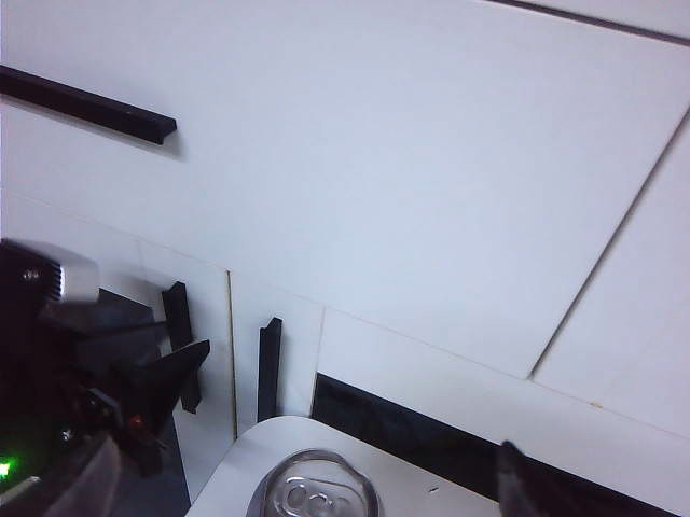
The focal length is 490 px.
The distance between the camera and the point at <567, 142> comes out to 19.6 centimetres.
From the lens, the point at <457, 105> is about 20.3 centimetres away.
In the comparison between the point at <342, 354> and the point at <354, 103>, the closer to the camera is the point at <354, 103>.
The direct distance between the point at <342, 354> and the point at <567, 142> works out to 19.8 centimetres.
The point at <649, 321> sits 23.0 centimetres from the camera.
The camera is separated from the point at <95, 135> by 28.9 centimetres.
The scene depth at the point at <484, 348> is 28.0 centimetres.
